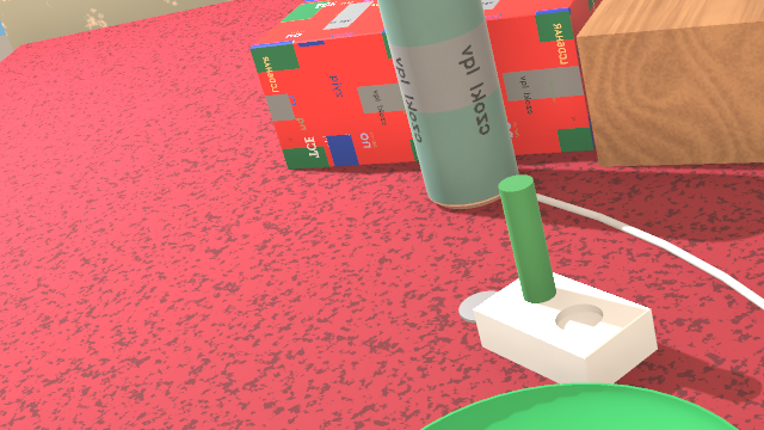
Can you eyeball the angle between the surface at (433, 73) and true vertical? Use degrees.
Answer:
0°.
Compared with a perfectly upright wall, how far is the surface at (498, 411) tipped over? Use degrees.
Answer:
50°.
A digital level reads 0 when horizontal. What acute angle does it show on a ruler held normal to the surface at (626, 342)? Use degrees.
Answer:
0°.
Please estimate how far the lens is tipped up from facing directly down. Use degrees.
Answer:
64°.
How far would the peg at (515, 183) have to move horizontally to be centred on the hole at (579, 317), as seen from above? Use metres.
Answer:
0.03 m.
